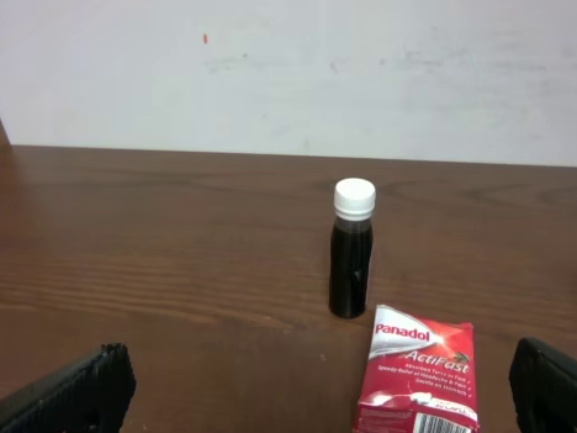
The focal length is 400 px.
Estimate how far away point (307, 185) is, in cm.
53.6
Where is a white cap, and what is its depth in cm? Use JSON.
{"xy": [354, 191], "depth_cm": 28.7}
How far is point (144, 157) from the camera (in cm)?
61.8
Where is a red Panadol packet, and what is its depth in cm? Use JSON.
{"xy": [417, 401], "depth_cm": 23.2}
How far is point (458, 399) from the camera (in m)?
0.232
